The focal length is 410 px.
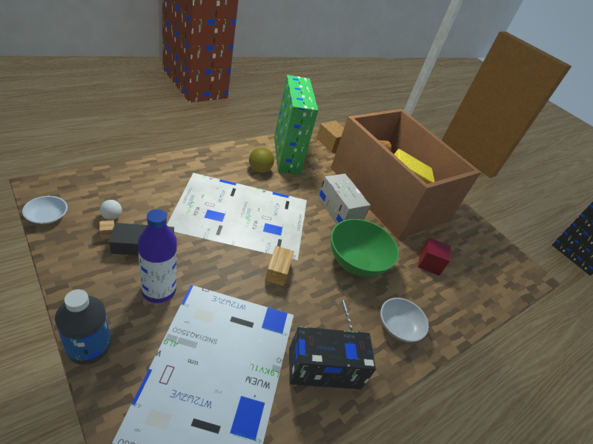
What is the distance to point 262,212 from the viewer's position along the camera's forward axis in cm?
99.6

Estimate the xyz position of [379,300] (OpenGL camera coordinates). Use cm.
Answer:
(17.6, -16.7, -88.0)

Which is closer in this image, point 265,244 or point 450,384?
point 265,244

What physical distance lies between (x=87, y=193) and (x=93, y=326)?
418mm

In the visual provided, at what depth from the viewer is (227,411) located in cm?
65.3

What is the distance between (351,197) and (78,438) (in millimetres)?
1183

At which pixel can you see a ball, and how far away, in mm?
(110, 209), 852 mm

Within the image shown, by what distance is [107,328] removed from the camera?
0.656 metres

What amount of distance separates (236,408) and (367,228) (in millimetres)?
495

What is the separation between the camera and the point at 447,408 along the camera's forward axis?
1682 mm

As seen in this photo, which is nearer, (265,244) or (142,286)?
(142,286)

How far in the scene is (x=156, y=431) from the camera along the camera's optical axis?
0.612 meters

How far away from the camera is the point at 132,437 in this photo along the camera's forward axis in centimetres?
59.9

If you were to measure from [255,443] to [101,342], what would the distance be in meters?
0.284

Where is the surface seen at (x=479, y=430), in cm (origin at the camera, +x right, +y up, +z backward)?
(72.9, -83.2, -164.5)

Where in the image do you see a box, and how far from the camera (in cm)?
(330, 358), 67.1 cm

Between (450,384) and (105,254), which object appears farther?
(450,384)

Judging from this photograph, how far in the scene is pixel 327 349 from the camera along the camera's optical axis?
0.681 m

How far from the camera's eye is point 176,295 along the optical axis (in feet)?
2.569
